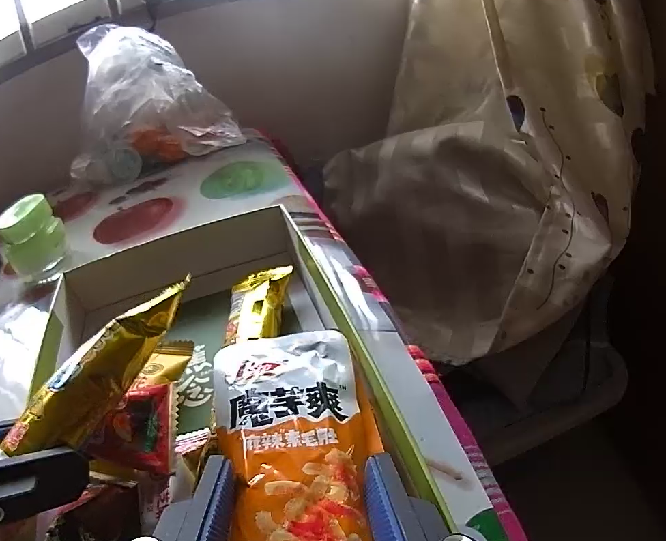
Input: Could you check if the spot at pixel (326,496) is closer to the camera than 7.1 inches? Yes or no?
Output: Yes.
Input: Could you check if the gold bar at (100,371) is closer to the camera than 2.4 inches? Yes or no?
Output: No.
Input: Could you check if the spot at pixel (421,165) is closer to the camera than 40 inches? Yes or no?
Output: Yes.
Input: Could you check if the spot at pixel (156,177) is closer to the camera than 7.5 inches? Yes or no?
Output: No.
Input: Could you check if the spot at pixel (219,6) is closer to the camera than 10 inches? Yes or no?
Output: No.
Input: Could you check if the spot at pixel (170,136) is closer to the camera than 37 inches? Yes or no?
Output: Yes.
